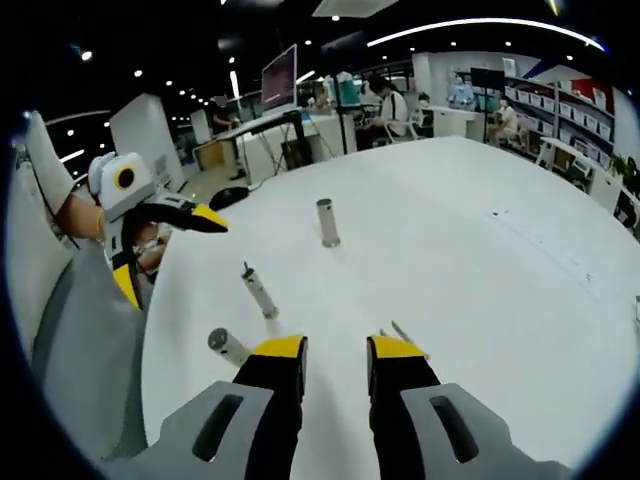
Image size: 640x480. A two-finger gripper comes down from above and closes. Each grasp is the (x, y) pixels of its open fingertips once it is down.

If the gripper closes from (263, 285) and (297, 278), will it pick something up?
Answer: No

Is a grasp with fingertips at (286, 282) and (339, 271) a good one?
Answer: No

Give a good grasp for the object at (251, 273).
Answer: [[244, 292], [277, 285]]

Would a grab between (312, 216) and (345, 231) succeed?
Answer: Yes

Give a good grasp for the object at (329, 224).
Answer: [[312, 226], [343, 220]]

